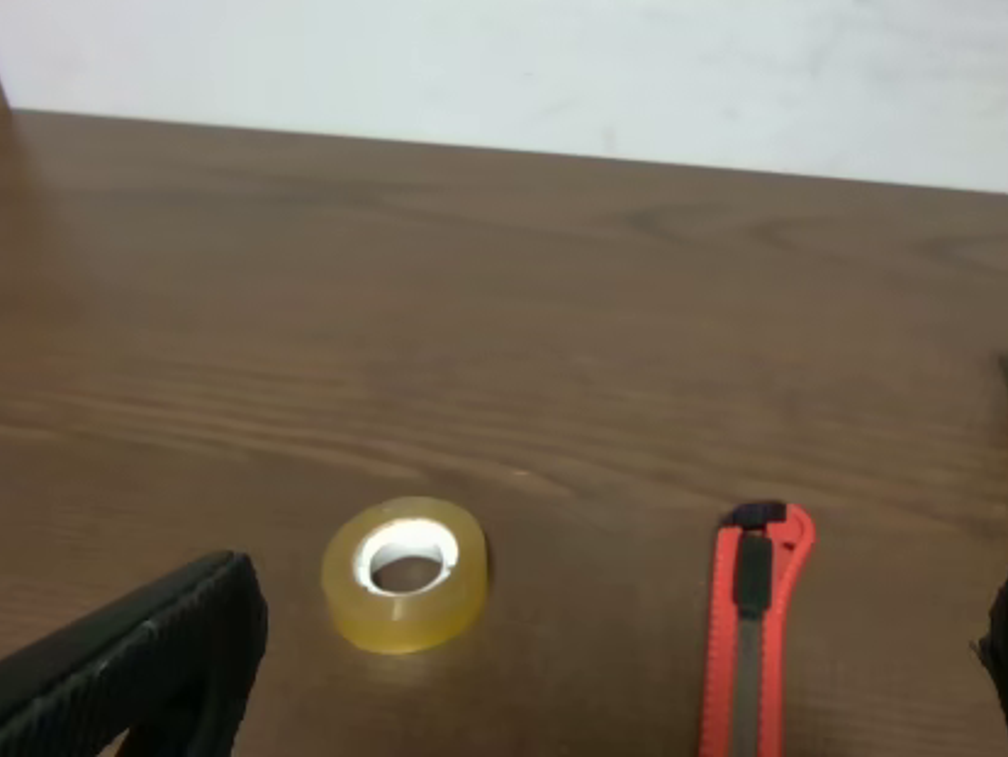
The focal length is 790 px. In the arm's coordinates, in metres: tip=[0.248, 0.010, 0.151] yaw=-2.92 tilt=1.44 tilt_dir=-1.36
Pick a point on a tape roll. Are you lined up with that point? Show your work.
Tape roll: pixel (412, 526)
Going straight down, the gripper lands: below the picture
Offset right in the picture ≈ -0.068 m
Offset up in the picture ≈ 0.138 m
Picture right, in the arm's axes = (cos(yaw), sin(yaw)) = (cos(-2.92), sin(-2.92)) = (-0.976, -0.220)
Picture up, in the arm's axes = (-sin(yaw), cos(yaw)) = (0.220, -0.976)
Move = offset right × picture right + offset up × picture up = -0.068 × (-0.976, -0.220) + 0.138 × (0.220, -0.976) = (0.097, -0.120) m
Goal = tip + move = (0.248, 0.010) + (0.097, -0.120) = (0.345, -0.110) m
Length of the move = √(0.097² + (-0.120)²) = 0.154 m
Lined up (within 0.02 m)? 0.154 ≥ 0.02, so no
